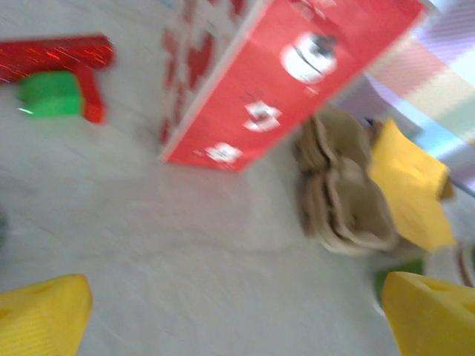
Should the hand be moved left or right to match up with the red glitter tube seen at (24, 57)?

Left.

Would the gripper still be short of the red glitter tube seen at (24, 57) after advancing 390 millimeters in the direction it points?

No.

